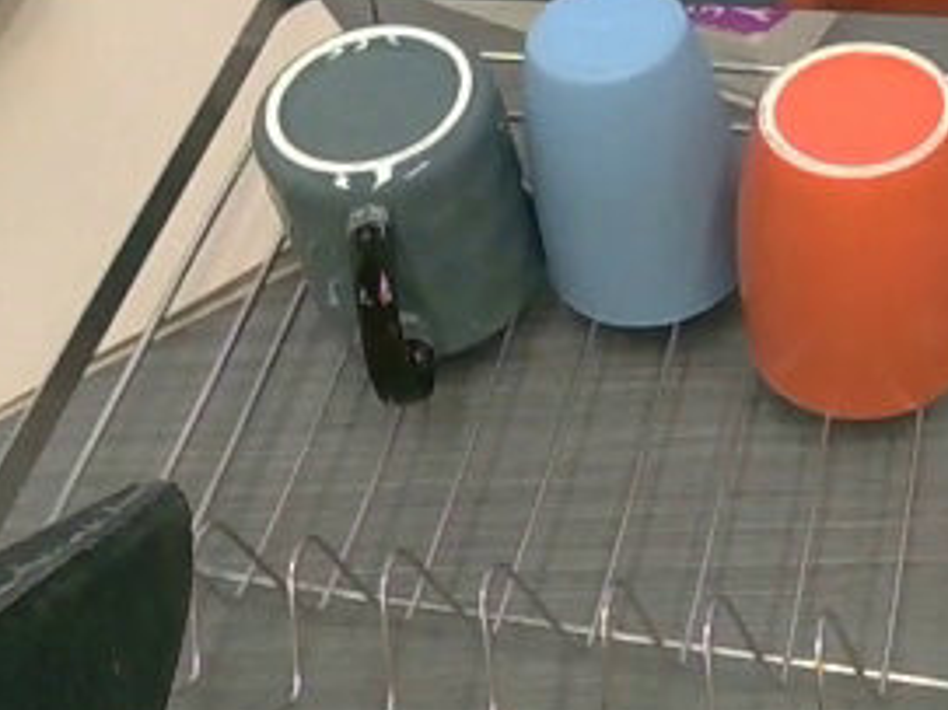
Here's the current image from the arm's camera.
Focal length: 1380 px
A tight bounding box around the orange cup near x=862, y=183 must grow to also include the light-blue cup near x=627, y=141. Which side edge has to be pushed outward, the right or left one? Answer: left
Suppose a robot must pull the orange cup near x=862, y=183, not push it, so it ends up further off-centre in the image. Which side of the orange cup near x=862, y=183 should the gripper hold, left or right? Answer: right
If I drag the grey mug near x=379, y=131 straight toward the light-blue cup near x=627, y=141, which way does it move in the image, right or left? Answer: right
